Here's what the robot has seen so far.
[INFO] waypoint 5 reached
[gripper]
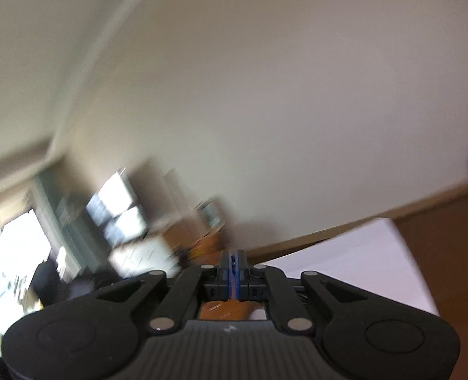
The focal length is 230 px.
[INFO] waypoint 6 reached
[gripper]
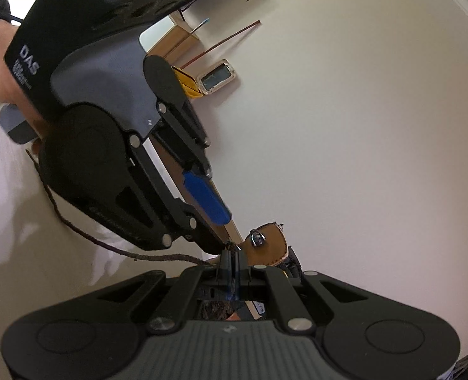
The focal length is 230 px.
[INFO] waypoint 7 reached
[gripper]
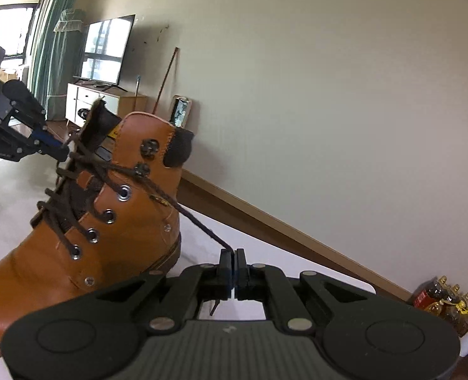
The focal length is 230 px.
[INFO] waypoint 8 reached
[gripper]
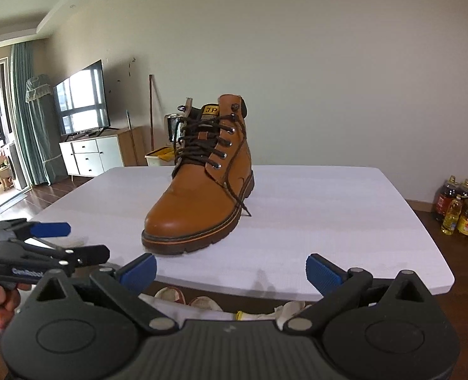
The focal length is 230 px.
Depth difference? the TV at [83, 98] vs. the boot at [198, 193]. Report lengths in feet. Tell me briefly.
5.8 ft more distance.
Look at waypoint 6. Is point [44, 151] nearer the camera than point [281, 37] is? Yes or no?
yes
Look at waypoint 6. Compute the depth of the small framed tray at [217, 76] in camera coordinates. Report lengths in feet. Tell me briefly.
Approximately 5.3 ft.
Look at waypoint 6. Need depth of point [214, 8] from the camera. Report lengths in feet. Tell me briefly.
Looks like 5.2 ft.
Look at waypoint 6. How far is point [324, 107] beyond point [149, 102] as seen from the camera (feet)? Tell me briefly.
Close to 4.0 ft.
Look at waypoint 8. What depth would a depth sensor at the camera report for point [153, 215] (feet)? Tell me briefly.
Its depth is about 0.9 ft.
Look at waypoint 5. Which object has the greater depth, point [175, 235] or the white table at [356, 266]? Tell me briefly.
Point [175, 235] is farther.
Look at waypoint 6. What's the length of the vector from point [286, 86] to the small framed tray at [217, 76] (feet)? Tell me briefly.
1.7 ft or so.
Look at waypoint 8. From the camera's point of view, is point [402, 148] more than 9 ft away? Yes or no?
no
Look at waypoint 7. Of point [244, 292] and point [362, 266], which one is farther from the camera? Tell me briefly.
point [362, 266]
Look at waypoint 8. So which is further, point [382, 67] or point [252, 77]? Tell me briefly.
My answer is point [252, 77].
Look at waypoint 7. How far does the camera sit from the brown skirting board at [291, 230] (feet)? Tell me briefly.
Approximately 5.1 ft.
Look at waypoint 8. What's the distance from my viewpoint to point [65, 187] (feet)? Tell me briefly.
Approximately 8.2 ft.
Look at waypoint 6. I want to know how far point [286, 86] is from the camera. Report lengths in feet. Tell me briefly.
Estimated at 4.7 ft.
